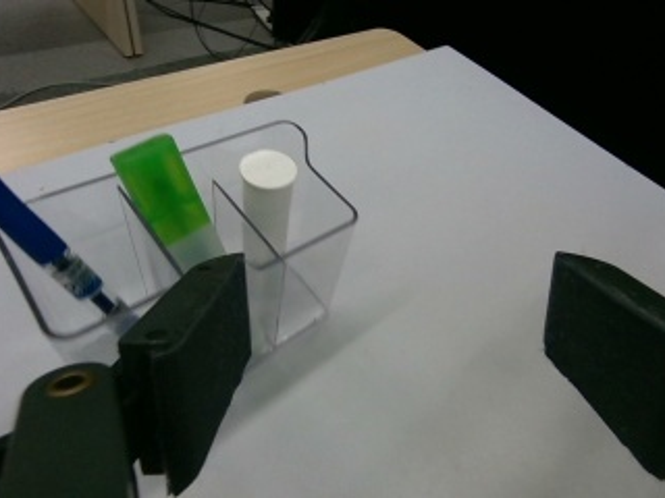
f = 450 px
> camera to the point at x=183, y=424 distance pls
Answer in a sentence.
The photo places the point at x=183, y=424 at a depth of 68 millimetres.
> camera to the point at x=395, y=233 distance pls
Answer in a sentence.
The photo places the point at x=395, y=233 at a depth of 326 millimetres.
> camera to the point at x=215, y=187 distance pls
Answer in a sentence.
The photo places the point at x=215, y=187 at a depth of 216 millimetres.
> camera to the point at x=32, y=154 distance pls
Answer in a sentence.
The photo places the point at x=32, y=154 at a depth of 349 millimetres.
> camera to the point at x=46, y=432 distance pls
Answer in a sentence.
The photo places the point at x=46, y=432 at a depth of 54 millimetres.
> camera to the point at x=250, y=79 distance pls
Answer in a sentence.
The photo places the point at x=250, y=79 at a depth of 460 millimetres.
> Depth of the point at x=661, y=252 from the viewer? Answer in a sentence.
The camera sees the point at x=661, y=252 at a depth of 358 millimetres.
> Report the point-to-point distance between the point at x=183, y=424 and the point at x=32, y=154. Answer in a sentence.
As the crow flies, the point at x=183, y=424 to the point at x=32, y=154 is 358 millimetres.
